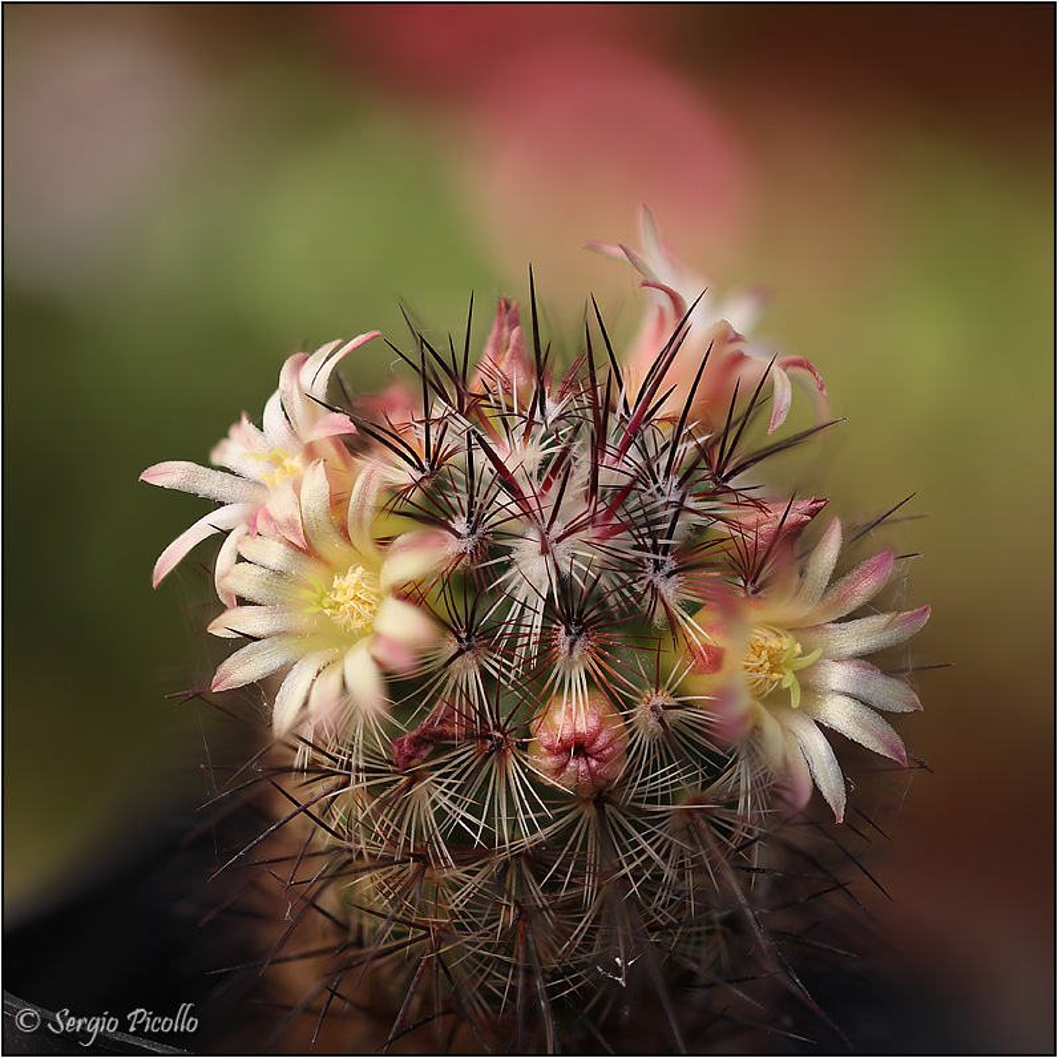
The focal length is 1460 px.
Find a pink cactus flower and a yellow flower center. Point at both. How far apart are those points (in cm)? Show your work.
Pink cactus flower: at (815, 670), depth ~ 9.7 cm
Yellow flower center: at (774, 662), depth ~ 9.5 cm
Offset in the image plane ~ 0.3 cm
Depth offset = 9.7 - 9.5 = 0.2 cm
Distance = sqrt(offset in the image plane**2 + depth offset**2) = sqrt(0.3**2 + 0.2**2) = 0.4 cm
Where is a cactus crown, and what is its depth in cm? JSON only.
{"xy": [538, 670], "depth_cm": 9.4}
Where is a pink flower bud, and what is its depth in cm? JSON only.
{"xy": [578, 743], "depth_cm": 9.3}
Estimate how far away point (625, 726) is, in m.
0.09
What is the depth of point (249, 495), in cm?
10.2
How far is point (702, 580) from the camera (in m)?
0.10
